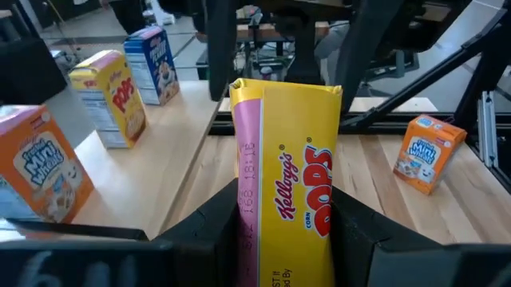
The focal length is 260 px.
[request] Seen through the front of a slide of this image, which side holds the yellow cereal box at column 101, row 79, right or left?
(1) left
(2) right
[reply] (1)
[request] Suppose the yellow cereal box at column 101, row 79 gets nudged to the left in the picture; would it end up more centred?
(1) yes
(2) no
[reply] (2)
